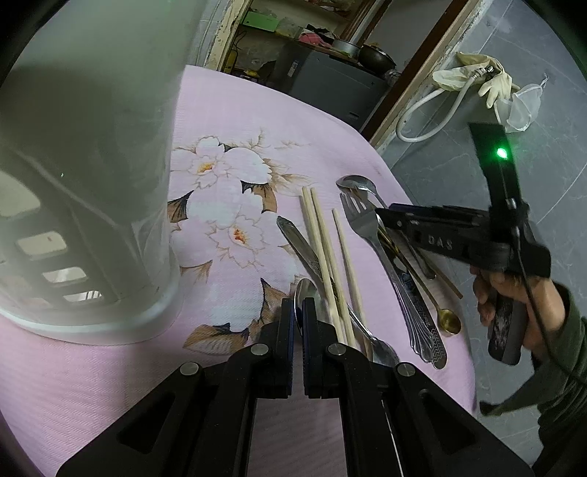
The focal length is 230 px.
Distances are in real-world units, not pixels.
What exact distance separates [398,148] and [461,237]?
2.939ft

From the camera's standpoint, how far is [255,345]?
78 mm

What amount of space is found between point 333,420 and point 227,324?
8.1 centimetres

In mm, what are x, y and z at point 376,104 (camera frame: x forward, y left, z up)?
(1027, -464, 807)

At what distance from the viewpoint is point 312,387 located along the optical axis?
6.3cm

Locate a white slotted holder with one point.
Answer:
(84, 206)

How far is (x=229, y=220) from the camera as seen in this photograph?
147mm

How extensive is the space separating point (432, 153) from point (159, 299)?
962 millimetres

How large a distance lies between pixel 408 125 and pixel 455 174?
29.4 cm

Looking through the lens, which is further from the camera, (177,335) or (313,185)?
(313,185)

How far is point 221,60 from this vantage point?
1.621 feet

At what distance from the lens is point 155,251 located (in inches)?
2.40

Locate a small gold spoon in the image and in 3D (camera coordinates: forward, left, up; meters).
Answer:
(449, 323), at (0.166, -0.145, -0.071)

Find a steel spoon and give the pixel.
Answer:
(306, 294)

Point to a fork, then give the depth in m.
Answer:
(367, 228), 0.198 m

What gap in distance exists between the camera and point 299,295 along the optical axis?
130 mm

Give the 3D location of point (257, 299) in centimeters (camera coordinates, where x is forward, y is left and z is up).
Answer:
(12.4, 2.1, -2.9)

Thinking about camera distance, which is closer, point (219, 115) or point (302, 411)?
point (302, 411)

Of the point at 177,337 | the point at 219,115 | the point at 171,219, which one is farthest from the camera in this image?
the point at 219,115

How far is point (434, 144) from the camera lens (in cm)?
70.0

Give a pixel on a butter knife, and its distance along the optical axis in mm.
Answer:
(297,246), 164 mm

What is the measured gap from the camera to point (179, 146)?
6.68 inches
